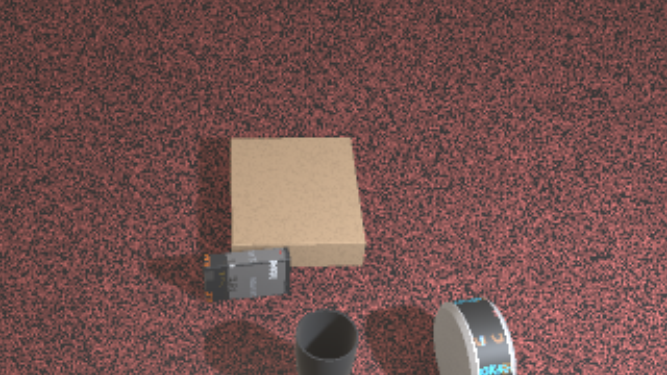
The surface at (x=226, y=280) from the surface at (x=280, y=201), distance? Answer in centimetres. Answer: About 10.1 centimetres
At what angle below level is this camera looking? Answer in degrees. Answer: About 45°
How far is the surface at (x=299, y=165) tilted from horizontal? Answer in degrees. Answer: About 0°
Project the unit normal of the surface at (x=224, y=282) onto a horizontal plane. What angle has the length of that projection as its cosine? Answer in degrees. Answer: About 0°
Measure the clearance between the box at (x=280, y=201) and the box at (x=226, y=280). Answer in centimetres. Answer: About 1.6 centimetres
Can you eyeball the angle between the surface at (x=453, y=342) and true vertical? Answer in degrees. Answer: About 1°
